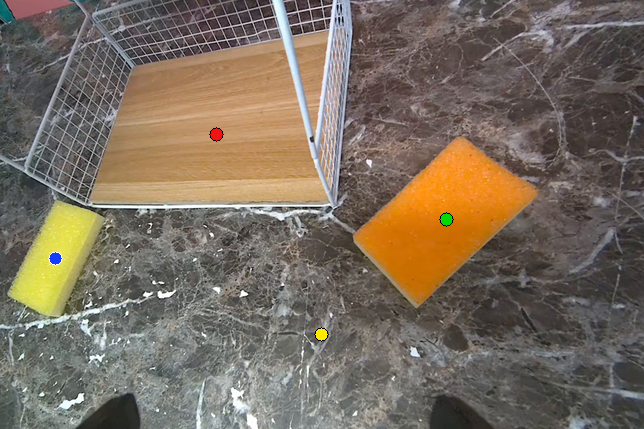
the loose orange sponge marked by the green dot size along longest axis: 12 cm
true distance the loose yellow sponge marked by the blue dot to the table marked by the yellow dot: 31 cm
